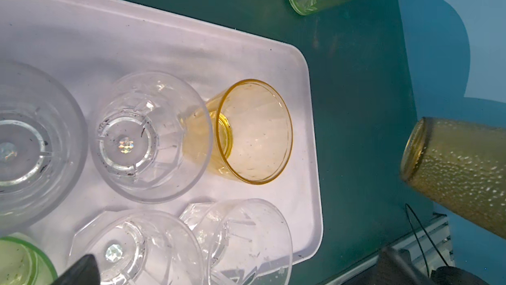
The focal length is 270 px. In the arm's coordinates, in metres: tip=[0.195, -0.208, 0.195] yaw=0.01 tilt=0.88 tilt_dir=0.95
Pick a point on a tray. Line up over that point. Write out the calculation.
Tray: at (90, 37)
Going straight down, the gripper lands at: (110, 208)
Offset right in the picture ≈ -0.030 m
Offset up in the picture ≈ 0.137 m
Picture right, in the arm's axes = (cos(yaw), sin(yaw)) = (cos(0.01), sin(0.01)) = (1.000, 0.010)
Picture up, in the arm's axes = (-sin(yaw), cos(yaw)) = (-0.010, 1.000)
Move = offset right × picture right + offset up × picture up = -0.030 × (1.000, 0.010) + 0.137 × (-0.010, 1.000) = (-0.031, 0.137) m
Target = tip + move = (0.195, -0.208) + (-0.031, 0.137) = (0.164, -0.071) m
Length of the move = √((-0.031)² + 0.137²) = 0.140 m
Lined up to begin with (within 0.02 m)? 0.140 ≥ 0.02, so no
